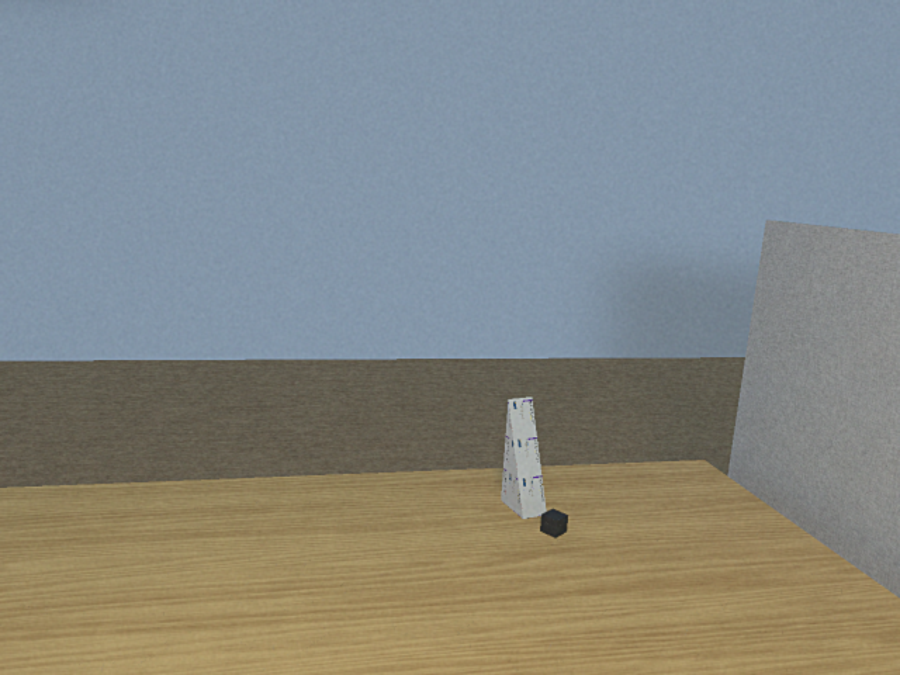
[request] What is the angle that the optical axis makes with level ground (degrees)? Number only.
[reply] 13
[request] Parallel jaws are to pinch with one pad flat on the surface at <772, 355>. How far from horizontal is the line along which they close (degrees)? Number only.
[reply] 0
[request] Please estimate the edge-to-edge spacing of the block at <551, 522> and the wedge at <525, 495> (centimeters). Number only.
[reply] 3
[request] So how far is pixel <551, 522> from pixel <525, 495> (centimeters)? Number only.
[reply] 8
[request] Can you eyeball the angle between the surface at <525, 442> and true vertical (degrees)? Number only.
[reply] 22
